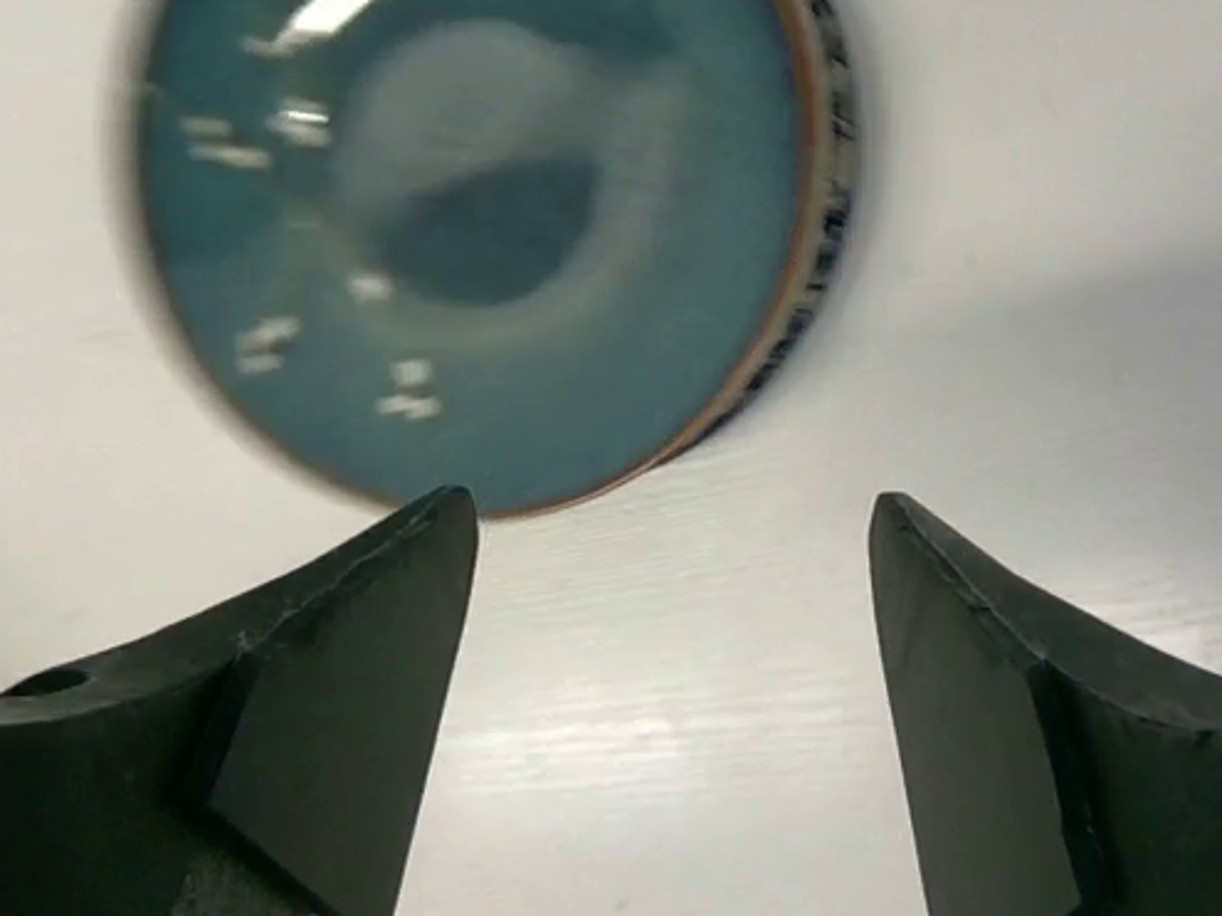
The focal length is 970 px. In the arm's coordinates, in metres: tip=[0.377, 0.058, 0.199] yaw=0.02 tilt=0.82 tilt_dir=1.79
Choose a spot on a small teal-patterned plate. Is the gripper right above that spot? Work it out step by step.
Small teal-patterned plate: at (494, 114)
Going straight down, the gripper lands at: (808, 406)
Error right in the picture ~ -0.099 m
Error up in the picture ~ 0.095 m
Picture right, in the arm's axes = (cos(yaw), sin(yaw)) = (cos(0.02), sin(0.02)) = (1.000, 0.020)
Picture up, in the arm's axes = (-sin(yaw), cos(yaw)) = (-0.020, 1.000)
Move = error right * picture right + error up * picture up = -0.099 * (1.000, 0.020) + 0.095 * (-0.020, 1.000) = (-0.101, 0.093) m
Target = tip + move = (0.377, 0.058) + (-0.101, 0.093) = (0.276, 0.151) m
Distance to move = sqrt((-0.101)**2 + 0.093**2) = 0.137 m
Lined up (within 0.02 m)? 0.137 >= 0.02, so no
